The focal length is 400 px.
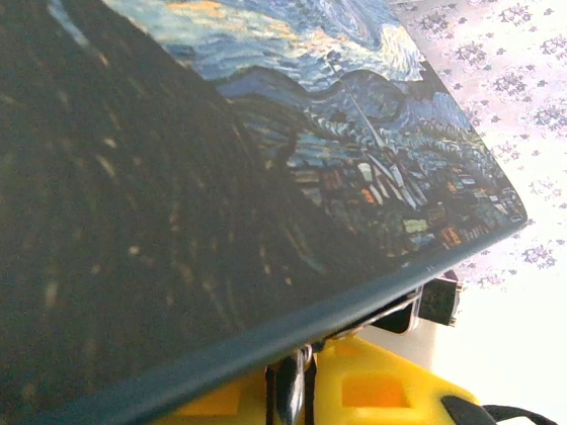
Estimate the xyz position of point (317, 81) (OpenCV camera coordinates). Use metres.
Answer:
(0.007, -0.028, 0.083)

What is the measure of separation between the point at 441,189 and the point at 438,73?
68.7 cm

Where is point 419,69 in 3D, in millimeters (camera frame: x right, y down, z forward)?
(41, -43, 119)

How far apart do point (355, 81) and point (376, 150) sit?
19 millimetres

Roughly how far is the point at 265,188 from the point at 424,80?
8.0cm

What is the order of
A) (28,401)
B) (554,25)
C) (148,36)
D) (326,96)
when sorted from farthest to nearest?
(554,25) > (326,96) > (148,36) > (28,401)

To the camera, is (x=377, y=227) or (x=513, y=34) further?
(x=513, y=34)

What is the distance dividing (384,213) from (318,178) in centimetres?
1.6

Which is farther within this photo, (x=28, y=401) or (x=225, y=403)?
(x=225, y=403)

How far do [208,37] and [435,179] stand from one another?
6.1cm

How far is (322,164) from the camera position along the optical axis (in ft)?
0.24

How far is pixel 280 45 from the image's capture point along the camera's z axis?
0.08 m

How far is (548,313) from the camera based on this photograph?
62.6 centimetres

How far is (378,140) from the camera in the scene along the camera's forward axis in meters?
0.09

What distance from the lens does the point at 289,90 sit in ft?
0.25

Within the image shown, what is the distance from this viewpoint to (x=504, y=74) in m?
0.65

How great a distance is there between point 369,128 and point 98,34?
5.6 centimetres

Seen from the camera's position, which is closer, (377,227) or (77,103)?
(77,103)

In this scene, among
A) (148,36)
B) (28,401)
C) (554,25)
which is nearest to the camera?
(28,401)

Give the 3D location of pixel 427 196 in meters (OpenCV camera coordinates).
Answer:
(0.032, -0.004, 0.090)

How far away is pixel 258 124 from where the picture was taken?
67 millimetres

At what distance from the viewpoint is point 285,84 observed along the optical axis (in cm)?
7.6

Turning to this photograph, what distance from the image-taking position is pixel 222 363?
0.05 metres
